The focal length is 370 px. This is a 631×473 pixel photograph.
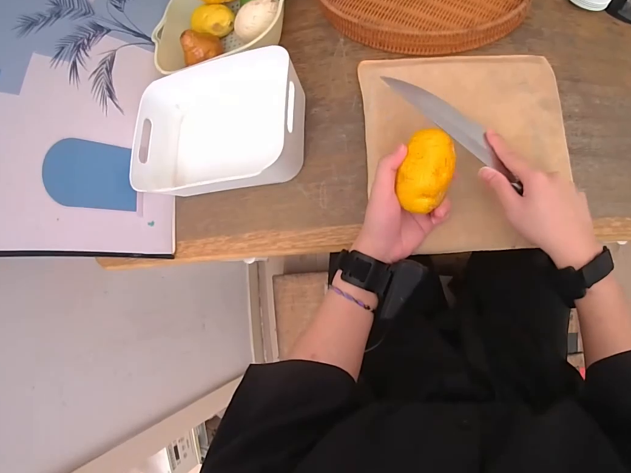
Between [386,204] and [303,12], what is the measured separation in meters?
0.40

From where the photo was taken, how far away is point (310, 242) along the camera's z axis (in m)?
0.50

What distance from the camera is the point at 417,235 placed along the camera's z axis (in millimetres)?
415

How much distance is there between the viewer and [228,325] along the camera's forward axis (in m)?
1.13

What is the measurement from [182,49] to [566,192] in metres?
0.59

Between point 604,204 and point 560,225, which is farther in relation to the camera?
point 604,204

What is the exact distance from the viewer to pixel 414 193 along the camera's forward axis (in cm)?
36.3

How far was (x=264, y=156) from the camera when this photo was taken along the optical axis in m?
0.43

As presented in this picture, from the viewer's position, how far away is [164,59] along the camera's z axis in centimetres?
53.0

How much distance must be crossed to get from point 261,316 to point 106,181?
97.9 centimetres

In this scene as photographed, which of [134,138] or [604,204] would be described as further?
[134,138]

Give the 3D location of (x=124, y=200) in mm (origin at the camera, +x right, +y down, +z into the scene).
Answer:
(-285, -59, 499)

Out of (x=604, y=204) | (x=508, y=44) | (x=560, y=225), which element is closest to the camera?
(x=560, y=225)

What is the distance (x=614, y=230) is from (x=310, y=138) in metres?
0.44

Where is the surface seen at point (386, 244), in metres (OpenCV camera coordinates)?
(0.075, 0.009, 0.390)

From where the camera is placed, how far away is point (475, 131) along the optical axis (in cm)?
38.2

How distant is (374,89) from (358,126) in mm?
56

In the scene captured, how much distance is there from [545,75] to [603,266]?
28.6cm

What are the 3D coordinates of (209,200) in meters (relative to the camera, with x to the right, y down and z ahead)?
(-0.162, -0.056, 0.551)

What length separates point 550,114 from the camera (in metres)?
0.40

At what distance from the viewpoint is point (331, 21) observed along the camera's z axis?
52.1cm

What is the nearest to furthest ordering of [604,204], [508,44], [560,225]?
[560,225] → [604,204] → [508,44]

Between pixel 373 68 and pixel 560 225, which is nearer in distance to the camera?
pixel 560 225
